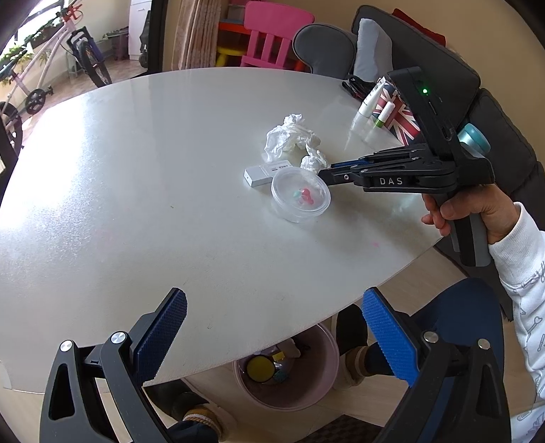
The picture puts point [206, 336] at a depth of 5.6 inches.
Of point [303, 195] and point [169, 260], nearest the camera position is point [169, 260].
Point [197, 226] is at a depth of 7.5 inches.
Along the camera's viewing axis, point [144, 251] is 6.5 inches out.
